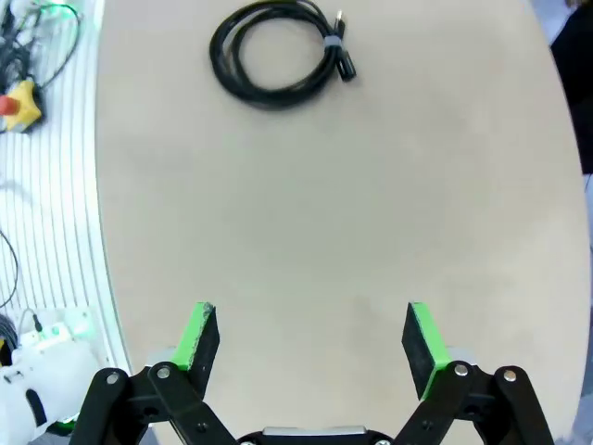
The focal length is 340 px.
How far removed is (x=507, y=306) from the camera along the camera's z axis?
32.2 cm

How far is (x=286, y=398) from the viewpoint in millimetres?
336

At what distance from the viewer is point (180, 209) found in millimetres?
336

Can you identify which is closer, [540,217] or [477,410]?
[477,410]

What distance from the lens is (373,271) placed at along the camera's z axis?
1.077 feet

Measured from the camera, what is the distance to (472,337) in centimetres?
32.5

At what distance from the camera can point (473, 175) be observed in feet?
1.051

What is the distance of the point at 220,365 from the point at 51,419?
0.322m

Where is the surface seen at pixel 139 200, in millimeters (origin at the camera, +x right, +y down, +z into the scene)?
(-173, -32, 338)

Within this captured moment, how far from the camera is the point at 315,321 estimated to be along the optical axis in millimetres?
333

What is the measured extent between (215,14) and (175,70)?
0.276 ft

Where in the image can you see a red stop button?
(18,101)

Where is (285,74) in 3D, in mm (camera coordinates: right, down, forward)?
(-13, -163, 327)

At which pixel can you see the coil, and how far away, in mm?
[278,58], 326 mm

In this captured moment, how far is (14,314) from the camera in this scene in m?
0.506

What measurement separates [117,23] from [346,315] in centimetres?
45.9

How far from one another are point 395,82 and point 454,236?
6.86 inches

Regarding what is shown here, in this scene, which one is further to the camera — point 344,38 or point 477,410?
point 344,38
